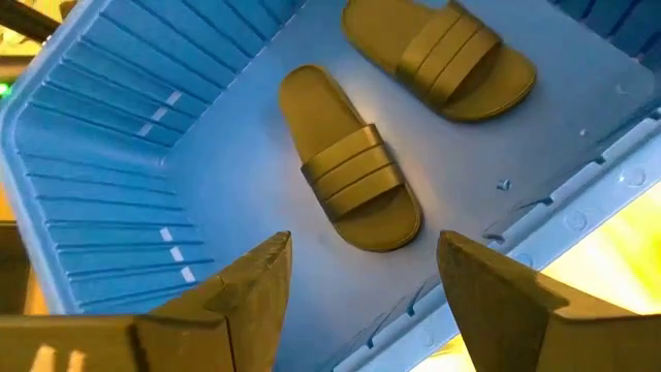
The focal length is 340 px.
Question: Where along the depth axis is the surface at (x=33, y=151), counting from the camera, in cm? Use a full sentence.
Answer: The z-distance from the camera to the surface at (x=33, y=151) is 34.6 centimeters.

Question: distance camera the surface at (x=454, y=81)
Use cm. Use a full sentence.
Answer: The surface at (x=454, y=81) has a depth from the camera of 34.2 centimeters.

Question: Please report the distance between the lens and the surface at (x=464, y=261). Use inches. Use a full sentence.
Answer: The surface at (x=464, y=261) sits 3.4 inches from the camera.

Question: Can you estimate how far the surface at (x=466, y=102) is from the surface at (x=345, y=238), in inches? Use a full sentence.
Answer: Between the surface at (x=345, y=238) and the surface at (x=466, y=102), the distance is 7.8 inches.

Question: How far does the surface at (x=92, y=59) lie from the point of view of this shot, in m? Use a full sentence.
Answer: From where the picture was taken, the surface at (x=92, y=59) is about 0.354 meters away.

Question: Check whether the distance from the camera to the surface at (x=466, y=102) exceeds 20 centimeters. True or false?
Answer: true

